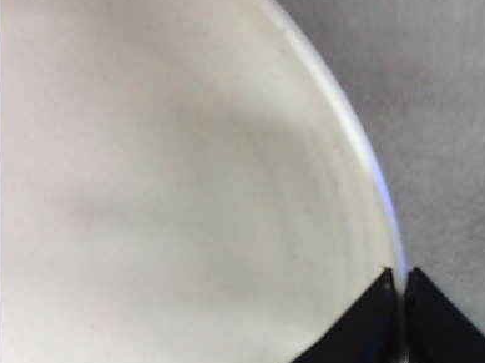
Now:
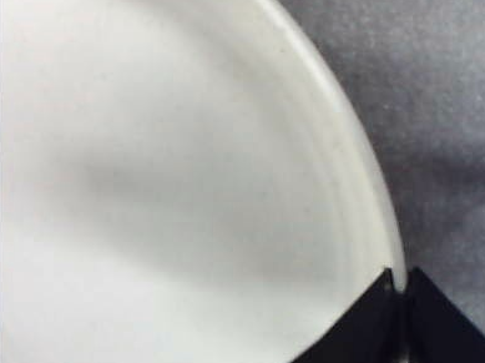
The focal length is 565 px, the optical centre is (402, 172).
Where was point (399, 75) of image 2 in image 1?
[470, 99]
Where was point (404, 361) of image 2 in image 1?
on the gripper
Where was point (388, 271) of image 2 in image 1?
on the gripper
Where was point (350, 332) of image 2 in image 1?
on the gripper
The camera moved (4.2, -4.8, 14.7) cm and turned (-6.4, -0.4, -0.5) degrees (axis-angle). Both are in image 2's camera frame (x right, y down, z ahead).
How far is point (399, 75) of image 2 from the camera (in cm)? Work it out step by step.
Same point in image 1: (470, 99)
Lens distortion: small
With the camera's turn undone = (470, 99) rotated by (6.4, 0.4, 0.5) degrees = (476, 34)
Parallax in x = 476 - 399 = 77 px
Pixels from centre = 476 - 402 = 74 px
Depth = (focal length * move right - pixels from centre * move ahead) / parallax = (565 * 4.2 - 74 * 14.7) / 77 = (2373 - 1087.8) / 77 = 1285.2 / 77 = 16.7 cm
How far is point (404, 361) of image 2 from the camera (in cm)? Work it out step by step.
Same point in image 1: it moves with the camera, so can't triangulate
Depth by eye ≈ 12.3 cm
